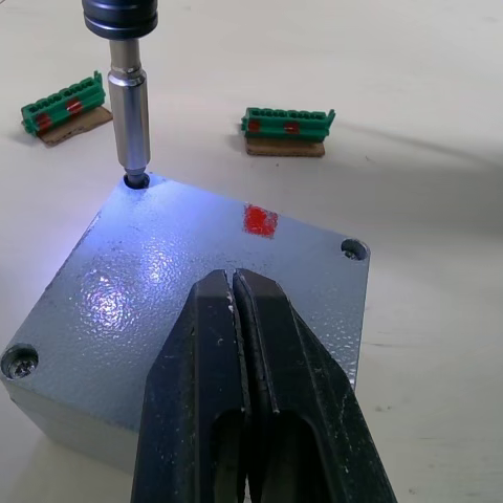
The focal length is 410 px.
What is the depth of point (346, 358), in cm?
9.9
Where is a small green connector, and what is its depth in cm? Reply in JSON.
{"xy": [84, 94], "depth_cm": 20.2}
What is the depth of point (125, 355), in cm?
9.3
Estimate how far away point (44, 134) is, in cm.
19.8
